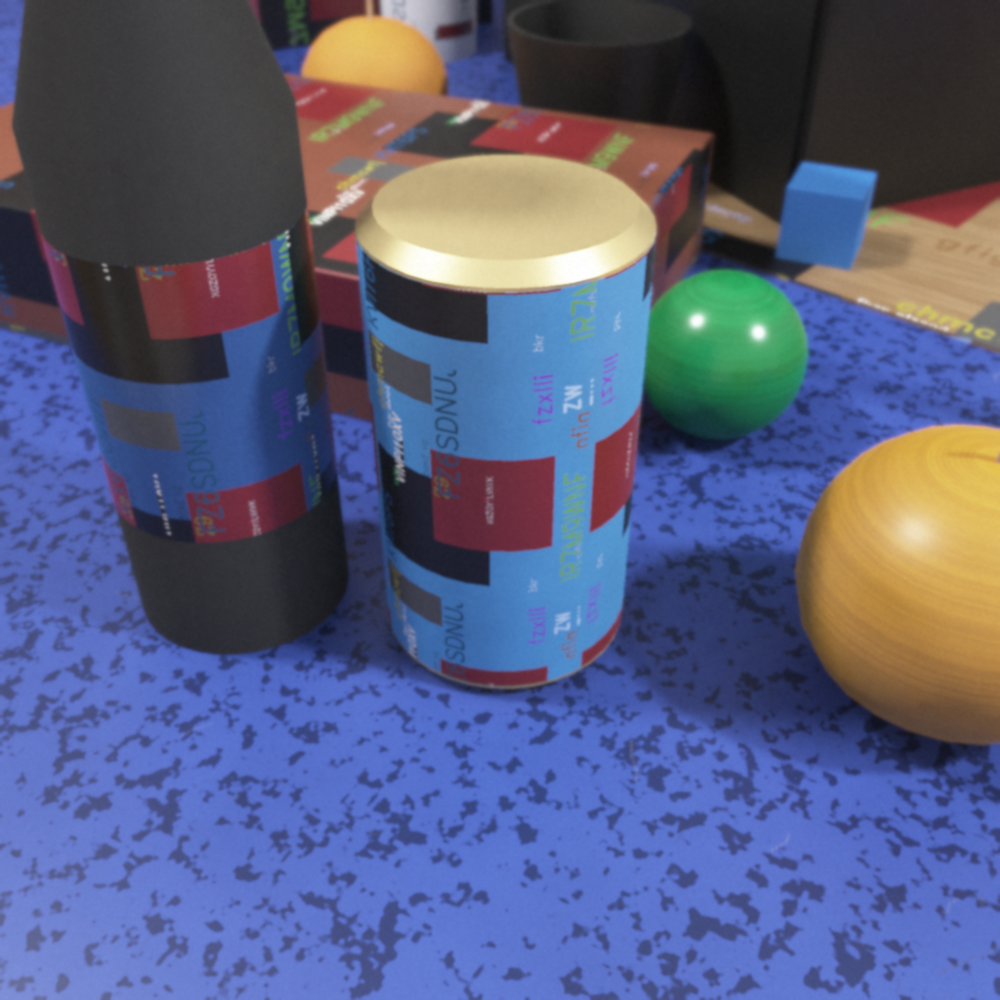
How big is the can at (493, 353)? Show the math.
Actual size: about 13.1 cm
Endpoints: (464, 682), (512, 155)
Size in pixels = sqrt((512 - 464)^2 + (682 - 155)^2) = 529 px
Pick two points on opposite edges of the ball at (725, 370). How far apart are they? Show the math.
Actual size: about 5.4 cm
Endpoints: (719, 438), (734, 271)
Size in pixels = sqrt((734 - 719)^2 + (438 - 271)^2) = 168 px
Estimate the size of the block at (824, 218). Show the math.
Actual size: about 4.4 cm
Endpoints: (817, 264), (834, 167)
Size in pixels = sqrt((834 - 817)^2 + (264 - 167)^2) = 98 px
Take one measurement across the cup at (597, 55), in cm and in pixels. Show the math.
Actual size: about 8.0 cm
Endpoints: (510, 44), (680, 67)
Size in pixels = sqrt((680 - 510)^2 + (67 - 44)^2) = 172 px
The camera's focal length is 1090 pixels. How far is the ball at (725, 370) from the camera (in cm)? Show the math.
Depth = focal length * actual size / size in pixels = 1090 * 5.4 / 168 = 35.0 cm
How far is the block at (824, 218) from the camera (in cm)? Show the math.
Depth = focal length * actual size / size in pixels = 1090 * 4.4 / 98 = 48.9 cm
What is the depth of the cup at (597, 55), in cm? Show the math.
Depth = focal length * actual size / size in pixels = 1090 * 8.0 / 172 = 50.7 cm
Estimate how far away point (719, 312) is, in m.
0.346
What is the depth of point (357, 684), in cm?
29.1
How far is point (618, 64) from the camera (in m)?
0.494
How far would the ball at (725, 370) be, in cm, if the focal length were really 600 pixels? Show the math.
Depth = focal length * actual size / size in pixels = 600 * 5.4 / 168 = 19.3 cm
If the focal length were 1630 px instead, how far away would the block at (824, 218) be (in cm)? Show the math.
Depth = focal length * actual size / size in pixels = 1630 * 4.4 / 98 = 73.2 cm
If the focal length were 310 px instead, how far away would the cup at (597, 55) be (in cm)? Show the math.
Depth = focal length * actual size / size in pixels = 310 * 8.0 / 172 = 14.4 cm
